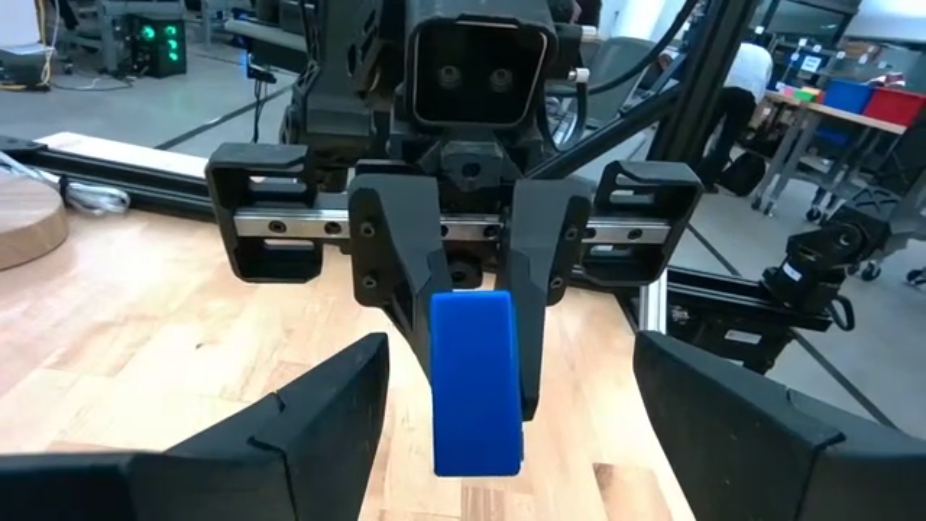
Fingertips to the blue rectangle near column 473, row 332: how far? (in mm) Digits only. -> 10
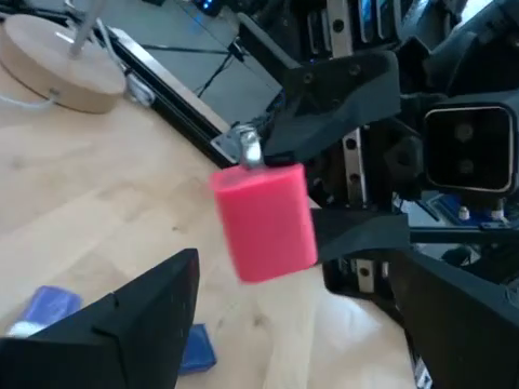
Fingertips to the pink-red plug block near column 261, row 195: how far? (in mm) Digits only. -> 26
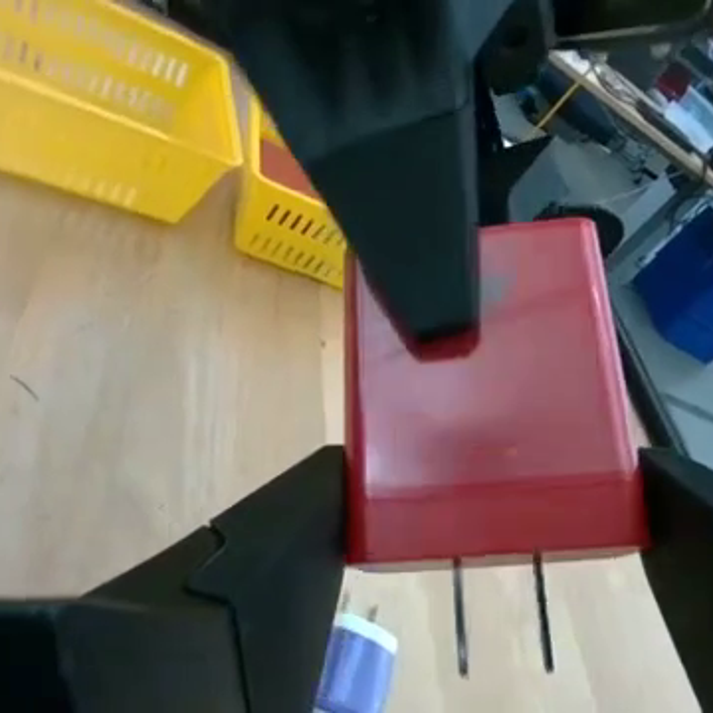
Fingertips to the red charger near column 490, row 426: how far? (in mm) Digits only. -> 17
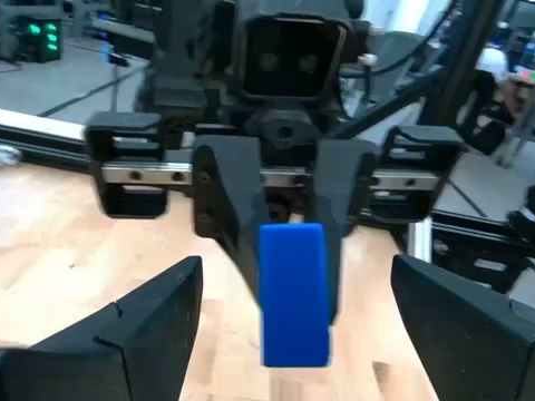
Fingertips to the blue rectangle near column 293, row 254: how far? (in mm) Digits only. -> 20
